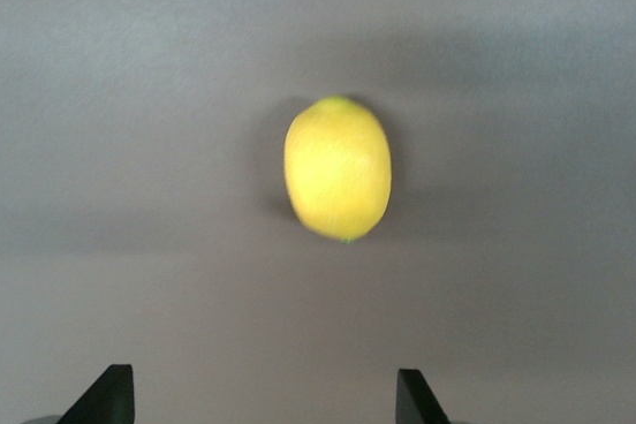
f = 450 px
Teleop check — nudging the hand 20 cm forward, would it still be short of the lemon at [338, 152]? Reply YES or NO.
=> NO
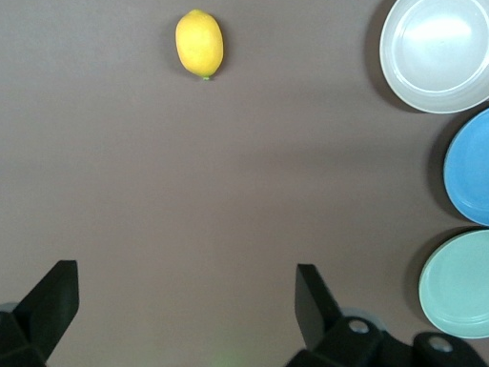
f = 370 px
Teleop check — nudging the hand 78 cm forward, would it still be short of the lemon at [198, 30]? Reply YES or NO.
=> NO
